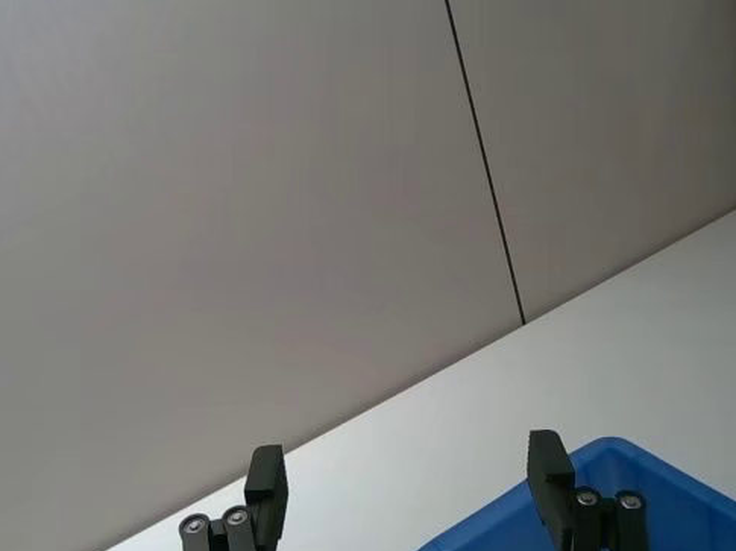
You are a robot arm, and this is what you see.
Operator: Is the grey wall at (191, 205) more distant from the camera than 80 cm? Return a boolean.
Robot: False
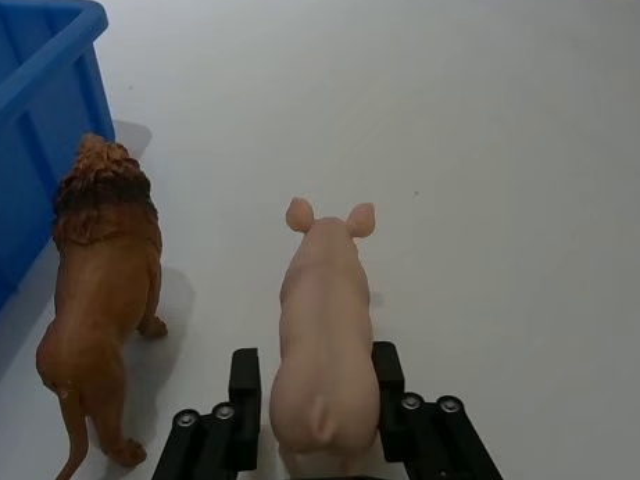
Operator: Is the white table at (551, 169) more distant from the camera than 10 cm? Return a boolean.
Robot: True
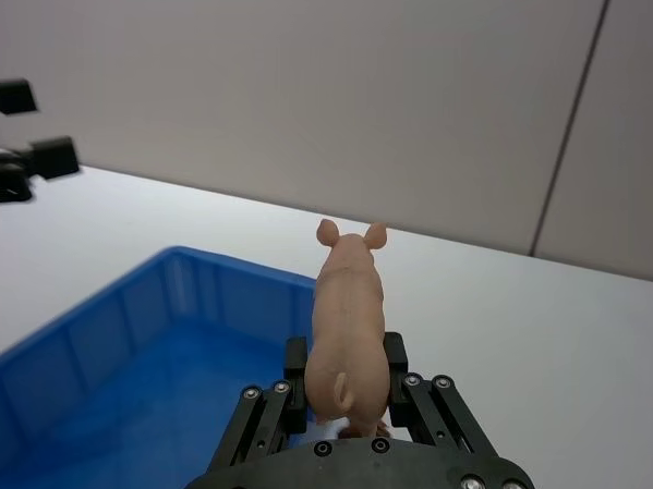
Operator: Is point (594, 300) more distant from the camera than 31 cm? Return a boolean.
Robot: True
